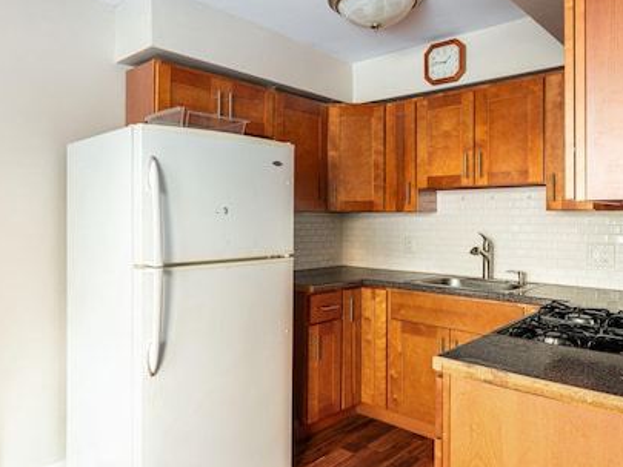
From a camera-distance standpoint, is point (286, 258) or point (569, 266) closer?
point (286, 258)

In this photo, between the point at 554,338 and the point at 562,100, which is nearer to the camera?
the point at 554,338

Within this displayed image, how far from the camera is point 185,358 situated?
2036mm

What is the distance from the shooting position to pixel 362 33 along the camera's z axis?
10.1 feet

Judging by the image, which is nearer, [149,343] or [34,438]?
[149,343]

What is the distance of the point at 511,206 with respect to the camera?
10.8 feet

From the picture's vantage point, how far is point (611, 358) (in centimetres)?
147

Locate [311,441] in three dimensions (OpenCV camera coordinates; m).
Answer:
(-0.01, 1.20, 2.98)

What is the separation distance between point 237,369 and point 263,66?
1763 mm

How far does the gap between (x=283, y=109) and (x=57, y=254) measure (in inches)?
62.5

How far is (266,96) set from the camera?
3.00m

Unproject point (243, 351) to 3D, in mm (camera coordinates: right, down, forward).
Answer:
(-312, 526, 2265)

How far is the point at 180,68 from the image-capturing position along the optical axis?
2.52 m

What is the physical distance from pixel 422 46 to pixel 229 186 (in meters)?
1.93

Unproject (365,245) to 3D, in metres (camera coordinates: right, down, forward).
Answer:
(0.40, 0.08, 3.92)

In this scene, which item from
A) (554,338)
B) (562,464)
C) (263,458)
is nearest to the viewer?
(562,464)

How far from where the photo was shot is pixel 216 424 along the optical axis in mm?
2177

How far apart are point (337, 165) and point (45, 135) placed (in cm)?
188

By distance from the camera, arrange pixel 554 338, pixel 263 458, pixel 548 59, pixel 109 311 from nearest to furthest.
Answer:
pixel 554 338 < pixel 109 311 < pixel 263 458 < pixel 548 59

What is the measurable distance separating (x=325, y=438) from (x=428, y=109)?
83.5 inches

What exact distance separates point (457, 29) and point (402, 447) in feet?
8.15

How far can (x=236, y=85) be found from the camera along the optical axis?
281cm

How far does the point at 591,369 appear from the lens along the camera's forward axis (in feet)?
4.47
